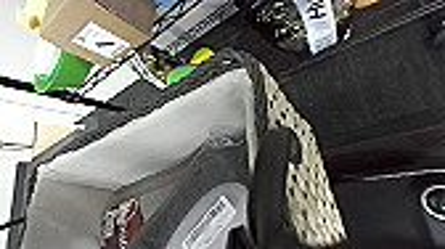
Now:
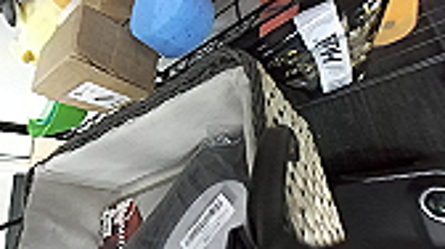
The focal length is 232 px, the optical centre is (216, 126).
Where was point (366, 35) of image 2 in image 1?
out of view
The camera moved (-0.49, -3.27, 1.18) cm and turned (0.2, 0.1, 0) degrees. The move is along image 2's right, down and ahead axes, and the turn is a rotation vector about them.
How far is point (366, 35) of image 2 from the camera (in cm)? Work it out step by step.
Same point in image 1: out of view, so can't triangulate
Depth ≈ 39.9 cm
